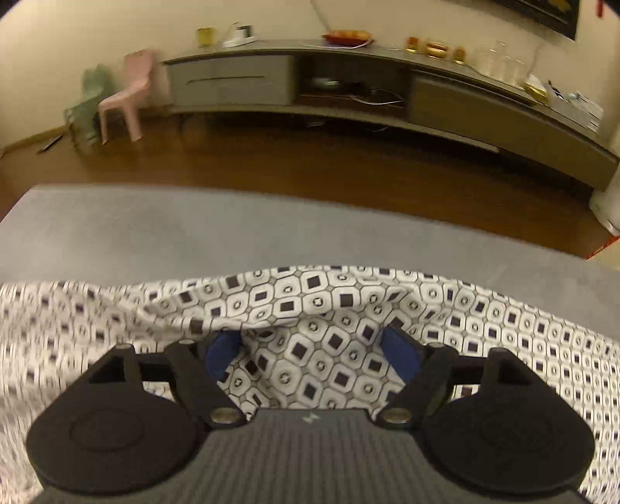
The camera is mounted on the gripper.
closer one (the spot at pixel <109, 119>, the spot at pixel <317, 35>): the spot at pixel <317, 35>
the spot at pixel <533, 156> depth estimate: 91.9 cm
the spot at pixel <300, 136> to the spot at pixel <533, 156> straight line: 106.2 cm
the spot at pixel <462, 201> z-depth: 96.4 cm
larger camera distance the spot at pixel <300, 136> or the spot at pixel <209, 55>: the spot at pixel <300, 136>
